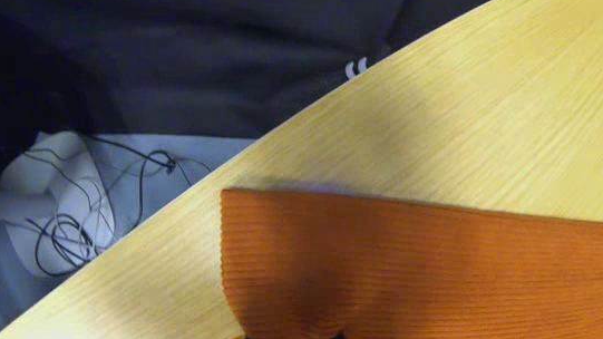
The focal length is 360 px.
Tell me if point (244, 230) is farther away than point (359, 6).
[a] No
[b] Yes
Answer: a
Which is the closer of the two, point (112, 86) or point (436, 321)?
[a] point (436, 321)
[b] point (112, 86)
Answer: a
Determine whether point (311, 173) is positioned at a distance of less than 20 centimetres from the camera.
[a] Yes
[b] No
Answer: a
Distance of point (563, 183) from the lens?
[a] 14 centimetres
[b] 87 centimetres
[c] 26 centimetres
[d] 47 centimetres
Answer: a
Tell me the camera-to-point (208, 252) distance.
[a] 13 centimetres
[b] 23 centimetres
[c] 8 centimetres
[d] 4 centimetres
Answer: a
